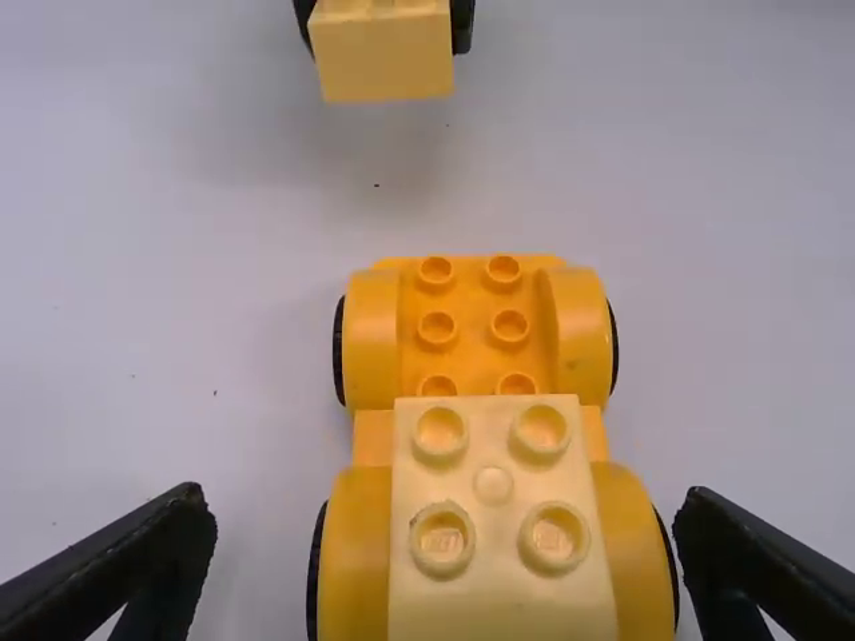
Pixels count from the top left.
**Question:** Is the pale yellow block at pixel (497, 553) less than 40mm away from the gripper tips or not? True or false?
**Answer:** true

